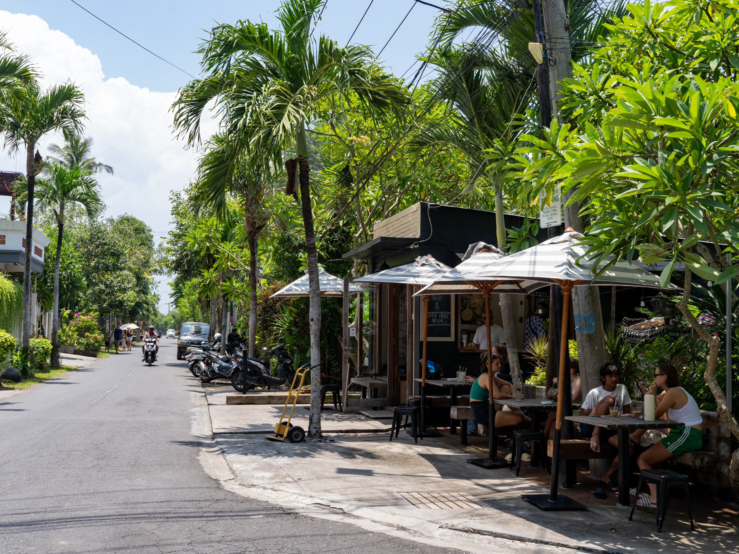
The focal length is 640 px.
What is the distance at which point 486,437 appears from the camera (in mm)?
10262

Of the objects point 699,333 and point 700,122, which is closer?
point 700,122

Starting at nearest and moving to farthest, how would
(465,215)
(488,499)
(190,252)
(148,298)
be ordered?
(488,499) → (465,215) → (190,252) → (148,298)

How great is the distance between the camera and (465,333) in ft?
42.3

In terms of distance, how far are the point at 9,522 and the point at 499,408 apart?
6.01m

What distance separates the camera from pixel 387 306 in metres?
14.5

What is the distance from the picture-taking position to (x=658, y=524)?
562 centimetres

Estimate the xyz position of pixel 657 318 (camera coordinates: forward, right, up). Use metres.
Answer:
(12.55, 5.61, -0.81)

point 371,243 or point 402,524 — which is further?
point 371,243

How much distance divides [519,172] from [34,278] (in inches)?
1074

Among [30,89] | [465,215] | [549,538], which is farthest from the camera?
[30,89]

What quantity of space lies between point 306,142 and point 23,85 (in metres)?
8.77

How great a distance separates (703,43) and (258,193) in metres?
14.1

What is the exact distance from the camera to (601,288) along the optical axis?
13770 millimetres

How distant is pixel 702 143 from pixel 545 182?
153 cm

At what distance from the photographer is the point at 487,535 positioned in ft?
18.1

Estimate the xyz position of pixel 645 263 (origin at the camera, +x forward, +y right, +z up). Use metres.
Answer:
(5.64, 2.42, 0.12)

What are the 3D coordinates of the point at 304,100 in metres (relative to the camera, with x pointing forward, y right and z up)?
(9.55, -0.98, 2.63)

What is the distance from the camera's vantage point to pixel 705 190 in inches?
175

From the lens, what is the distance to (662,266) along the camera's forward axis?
11633mm

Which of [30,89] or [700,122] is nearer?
[700,122]

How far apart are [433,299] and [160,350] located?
41.1 meters

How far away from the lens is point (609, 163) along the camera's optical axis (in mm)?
4984
